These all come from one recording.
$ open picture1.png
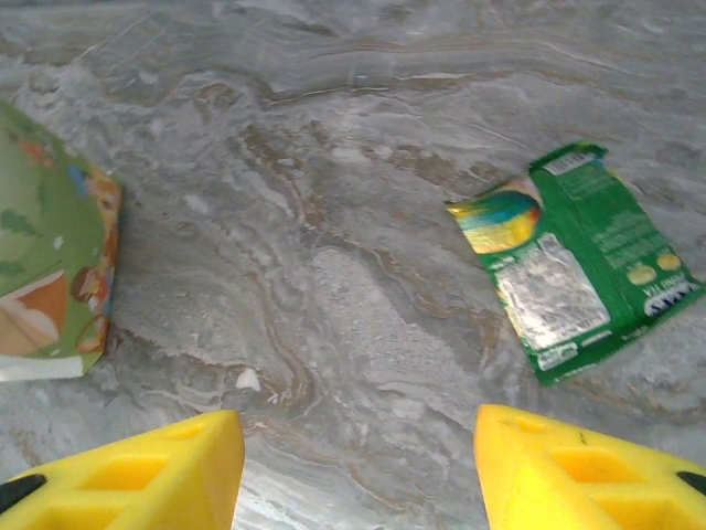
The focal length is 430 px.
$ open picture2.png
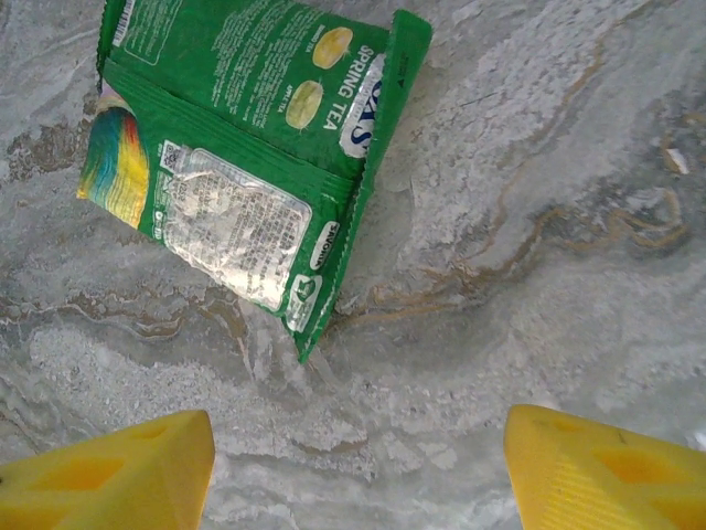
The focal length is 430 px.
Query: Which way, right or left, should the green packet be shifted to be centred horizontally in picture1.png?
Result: left
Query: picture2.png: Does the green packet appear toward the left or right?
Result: left
